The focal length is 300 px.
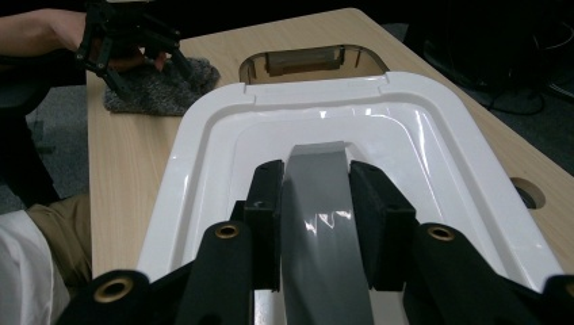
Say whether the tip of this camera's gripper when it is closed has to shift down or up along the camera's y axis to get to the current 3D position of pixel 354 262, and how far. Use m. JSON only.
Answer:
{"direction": "down", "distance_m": 0.020}

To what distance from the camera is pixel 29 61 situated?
421 millimetres

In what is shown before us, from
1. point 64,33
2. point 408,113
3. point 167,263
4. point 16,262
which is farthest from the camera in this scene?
point 64,33

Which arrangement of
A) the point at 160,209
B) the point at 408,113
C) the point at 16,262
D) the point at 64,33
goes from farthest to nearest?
the point at 64,33
the point at 16,262
the point at 408,113
the point at 160,209

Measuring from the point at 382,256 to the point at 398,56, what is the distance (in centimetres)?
59.4

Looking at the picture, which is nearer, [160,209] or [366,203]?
[366,203]

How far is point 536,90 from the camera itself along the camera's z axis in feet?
5.396

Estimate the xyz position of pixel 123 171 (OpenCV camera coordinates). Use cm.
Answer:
(-22.0, 1.2, 39.5)

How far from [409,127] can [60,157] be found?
1504 mm

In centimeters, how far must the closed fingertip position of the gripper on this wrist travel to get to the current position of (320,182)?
2.0

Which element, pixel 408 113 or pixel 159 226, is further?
pixel 408 113

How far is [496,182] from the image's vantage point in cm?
13.4

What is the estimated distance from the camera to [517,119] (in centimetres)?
149.4

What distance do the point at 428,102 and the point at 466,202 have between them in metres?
0.071

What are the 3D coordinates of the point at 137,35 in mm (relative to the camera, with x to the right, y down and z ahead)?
(-202, -171, 395)

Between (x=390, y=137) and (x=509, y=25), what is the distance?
5.490 feet

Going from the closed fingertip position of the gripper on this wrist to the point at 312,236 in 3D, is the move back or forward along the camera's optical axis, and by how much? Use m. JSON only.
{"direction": "back", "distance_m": 0.030}

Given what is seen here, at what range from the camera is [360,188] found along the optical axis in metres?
0.087

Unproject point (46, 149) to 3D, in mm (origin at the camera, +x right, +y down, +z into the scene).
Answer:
(-1055, -56, 1282)

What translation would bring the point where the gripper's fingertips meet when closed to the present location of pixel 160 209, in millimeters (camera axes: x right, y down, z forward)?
(-66, 15, 20)

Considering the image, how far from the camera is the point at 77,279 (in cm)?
41.8

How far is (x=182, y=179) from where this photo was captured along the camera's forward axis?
148 mm

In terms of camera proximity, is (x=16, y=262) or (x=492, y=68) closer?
(x=16, y=262)

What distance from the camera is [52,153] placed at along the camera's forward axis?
126.8cm

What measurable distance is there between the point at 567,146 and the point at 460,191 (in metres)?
1.765

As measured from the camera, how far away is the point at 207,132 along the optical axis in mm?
178

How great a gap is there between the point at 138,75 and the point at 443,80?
52.5 cm
